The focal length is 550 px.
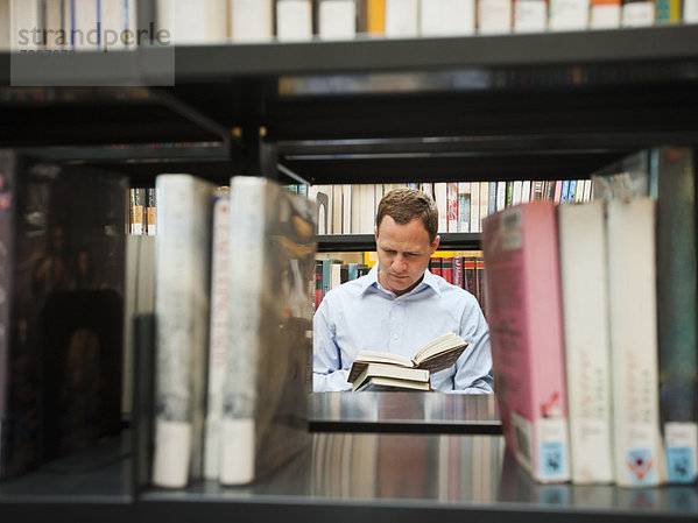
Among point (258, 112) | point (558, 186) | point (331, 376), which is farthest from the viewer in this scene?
point (558, 186)

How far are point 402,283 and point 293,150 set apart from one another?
1.68 metres

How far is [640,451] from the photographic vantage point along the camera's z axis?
54 centimetres

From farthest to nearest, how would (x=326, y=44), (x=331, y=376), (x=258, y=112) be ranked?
(x=331, y=376)
(x=258, y=112)
(x=326, y=44)

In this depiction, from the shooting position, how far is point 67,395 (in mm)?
615

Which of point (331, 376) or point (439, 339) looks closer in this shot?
point (439, 339)

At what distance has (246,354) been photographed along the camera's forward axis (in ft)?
1.72

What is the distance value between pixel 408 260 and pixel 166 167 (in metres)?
1.62

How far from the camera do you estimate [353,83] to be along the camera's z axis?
58 cm

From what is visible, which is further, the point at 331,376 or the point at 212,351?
the point at 331,376

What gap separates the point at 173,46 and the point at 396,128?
337mm

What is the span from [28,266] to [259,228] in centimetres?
25

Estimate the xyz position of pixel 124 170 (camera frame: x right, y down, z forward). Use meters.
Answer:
(-0.34, -0.14, 0.82)

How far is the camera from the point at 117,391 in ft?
2.32

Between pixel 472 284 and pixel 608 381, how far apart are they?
220 cm

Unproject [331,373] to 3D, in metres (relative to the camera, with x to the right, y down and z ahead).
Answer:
(-0.08, 0.48, 2.36)

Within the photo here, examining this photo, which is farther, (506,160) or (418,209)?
(418,209)

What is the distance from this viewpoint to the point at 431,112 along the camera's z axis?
0.72 m

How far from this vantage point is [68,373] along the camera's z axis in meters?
0.61

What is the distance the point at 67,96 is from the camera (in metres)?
0.58

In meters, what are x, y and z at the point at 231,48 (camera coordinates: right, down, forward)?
(-0.11, -0.20, 0.52)

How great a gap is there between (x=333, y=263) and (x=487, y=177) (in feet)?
6.24

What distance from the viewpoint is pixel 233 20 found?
2.01 ft
